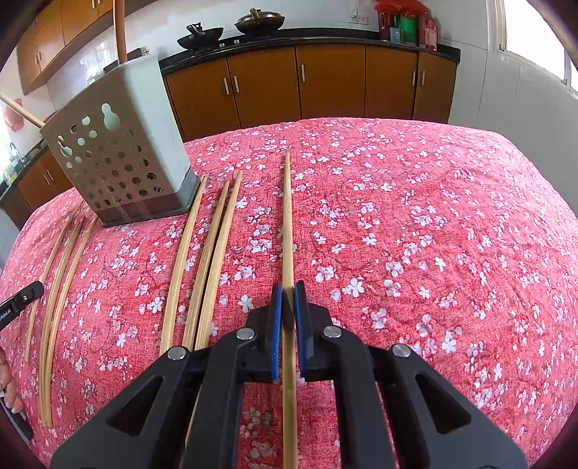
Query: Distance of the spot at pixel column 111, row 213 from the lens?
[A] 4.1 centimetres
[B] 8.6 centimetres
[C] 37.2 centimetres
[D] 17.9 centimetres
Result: D
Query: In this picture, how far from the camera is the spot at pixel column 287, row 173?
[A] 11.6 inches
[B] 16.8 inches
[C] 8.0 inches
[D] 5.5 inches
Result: C
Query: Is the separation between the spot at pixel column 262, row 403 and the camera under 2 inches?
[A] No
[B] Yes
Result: A
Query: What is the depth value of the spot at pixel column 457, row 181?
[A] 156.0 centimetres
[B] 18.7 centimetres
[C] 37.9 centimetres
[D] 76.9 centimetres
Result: B
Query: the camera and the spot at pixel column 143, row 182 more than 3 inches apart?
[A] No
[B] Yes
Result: B
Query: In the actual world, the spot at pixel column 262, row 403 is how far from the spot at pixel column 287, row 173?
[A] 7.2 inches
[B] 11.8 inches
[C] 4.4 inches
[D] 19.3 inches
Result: A
